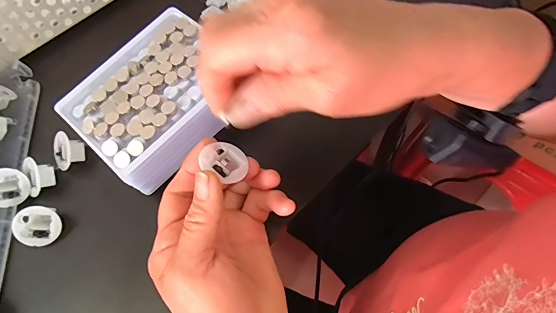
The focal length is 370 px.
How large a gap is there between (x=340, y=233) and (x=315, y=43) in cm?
44.0

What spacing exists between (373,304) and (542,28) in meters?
0.236

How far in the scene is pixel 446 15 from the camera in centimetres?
18.7

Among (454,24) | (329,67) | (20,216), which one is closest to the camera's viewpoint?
(329,67)

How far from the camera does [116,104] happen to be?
0.925ft

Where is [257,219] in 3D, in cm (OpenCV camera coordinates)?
(-1.5, 4.6, 26.8)

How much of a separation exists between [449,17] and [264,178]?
0.482 ft

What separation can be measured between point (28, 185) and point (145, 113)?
0.129 meters

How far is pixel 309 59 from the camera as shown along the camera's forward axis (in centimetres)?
15.9

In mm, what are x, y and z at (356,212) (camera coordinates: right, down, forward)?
(119, 85, 556)

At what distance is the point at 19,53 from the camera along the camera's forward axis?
0.364 meters

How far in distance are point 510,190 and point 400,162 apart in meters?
0.275

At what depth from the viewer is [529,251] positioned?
0.213 meters

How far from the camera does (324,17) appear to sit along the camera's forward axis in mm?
153

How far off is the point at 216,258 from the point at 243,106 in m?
0.094

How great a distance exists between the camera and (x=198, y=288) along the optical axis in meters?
0.210

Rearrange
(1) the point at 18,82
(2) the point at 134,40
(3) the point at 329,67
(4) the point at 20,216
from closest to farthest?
(3) the point at 329,67 → (4) the point at 20,216 → (2) the point at 134,40 → (1) the point at 18,82

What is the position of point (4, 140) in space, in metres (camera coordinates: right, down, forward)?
(-0.248, -0.015, 0.330)

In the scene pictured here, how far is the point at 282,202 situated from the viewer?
0.245 metres

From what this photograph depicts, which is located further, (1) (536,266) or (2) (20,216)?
(2) (20,216)

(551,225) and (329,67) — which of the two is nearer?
(329,67)

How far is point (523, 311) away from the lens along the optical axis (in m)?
0.193

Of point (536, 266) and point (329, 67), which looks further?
point (536, 266)
